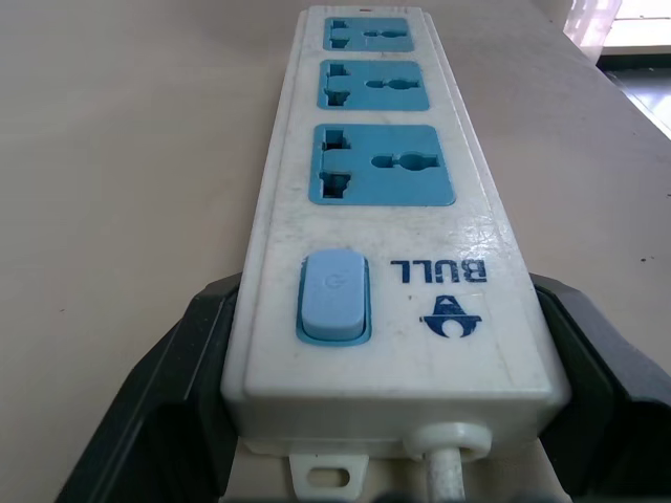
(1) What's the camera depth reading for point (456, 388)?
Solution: Around 63 millimetres.
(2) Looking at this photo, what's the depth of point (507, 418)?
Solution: Around 67 millimetres.
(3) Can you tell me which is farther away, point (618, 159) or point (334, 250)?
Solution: Point (618, 159).
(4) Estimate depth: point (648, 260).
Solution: Around 120 millimetres.
